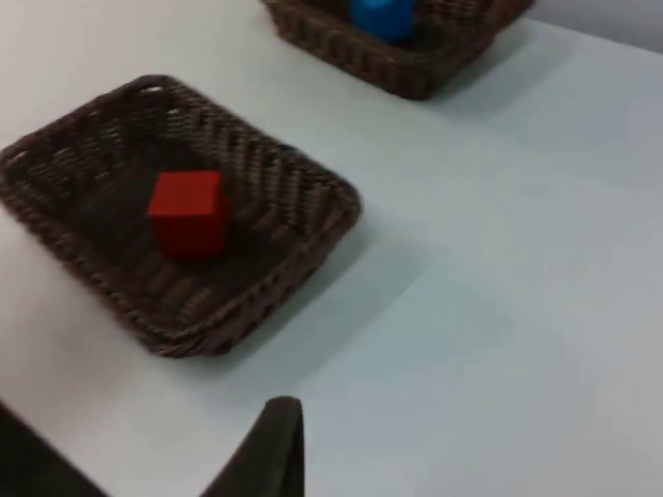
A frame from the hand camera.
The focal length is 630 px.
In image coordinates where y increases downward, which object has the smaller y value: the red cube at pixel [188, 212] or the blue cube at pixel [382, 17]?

the blue cube

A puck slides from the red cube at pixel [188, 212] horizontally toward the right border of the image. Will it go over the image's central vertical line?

yes

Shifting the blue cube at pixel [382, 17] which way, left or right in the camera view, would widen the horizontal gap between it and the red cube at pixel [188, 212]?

right

